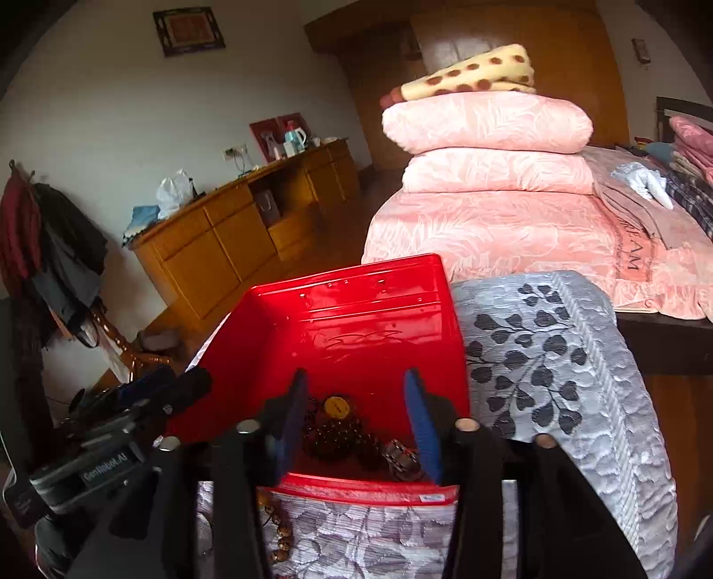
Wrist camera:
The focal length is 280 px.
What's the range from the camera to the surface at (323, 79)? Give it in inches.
It's roughly 104.8 in from the lens.

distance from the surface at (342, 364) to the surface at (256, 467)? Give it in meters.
Just about 0.225 m.

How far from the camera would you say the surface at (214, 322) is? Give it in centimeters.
Roughly 149.6 cm from the viewpoint.

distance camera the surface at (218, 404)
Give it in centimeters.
25.1 cm from the camera.

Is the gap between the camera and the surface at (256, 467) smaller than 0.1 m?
yes

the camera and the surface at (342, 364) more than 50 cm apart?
no

